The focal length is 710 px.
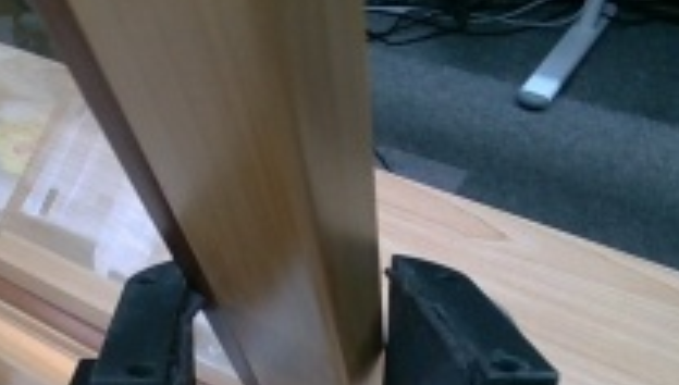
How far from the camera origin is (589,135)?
1.580 metres

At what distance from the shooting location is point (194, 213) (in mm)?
78

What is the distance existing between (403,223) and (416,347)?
278mm

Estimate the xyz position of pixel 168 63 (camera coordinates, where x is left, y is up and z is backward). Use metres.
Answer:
(0.015, 0.011, -0.060)

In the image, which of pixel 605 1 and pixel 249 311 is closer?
pixel 249 311

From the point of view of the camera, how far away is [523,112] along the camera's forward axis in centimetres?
163.4

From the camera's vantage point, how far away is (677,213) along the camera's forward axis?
1.401 metres

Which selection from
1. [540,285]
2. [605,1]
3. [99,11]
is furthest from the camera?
[605,1]

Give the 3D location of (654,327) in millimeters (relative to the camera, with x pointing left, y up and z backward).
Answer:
(-134, -59, -324)

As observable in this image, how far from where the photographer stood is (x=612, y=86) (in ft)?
5.649

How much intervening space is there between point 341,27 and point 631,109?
1.719m

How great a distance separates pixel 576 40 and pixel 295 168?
6.088 ft

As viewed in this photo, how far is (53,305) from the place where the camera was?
0.682 ft

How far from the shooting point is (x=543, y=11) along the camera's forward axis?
6.425 ft

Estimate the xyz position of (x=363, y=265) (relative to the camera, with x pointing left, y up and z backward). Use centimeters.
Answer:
(-0.3, -0.9, -8.4)

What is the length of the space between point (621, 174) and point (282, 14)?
5.024 feet

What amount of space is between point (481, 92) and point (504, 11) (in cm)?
34.6

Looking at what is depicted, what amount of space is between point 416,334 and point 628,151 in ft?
5.110

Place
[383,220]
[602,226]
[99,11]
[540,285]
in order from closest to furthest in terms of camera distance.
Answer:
1. [99,11]
2. [540,285]
3. [383,220]
4. [602,226]

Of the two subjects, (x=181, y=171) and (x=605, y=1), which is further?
(x=605, y=1)

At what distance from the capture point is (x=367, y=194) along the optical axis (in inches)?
3.02

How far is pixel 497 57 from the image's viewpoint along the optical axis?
180.6 centimetres

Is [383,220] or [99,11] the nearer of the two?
[99,11]
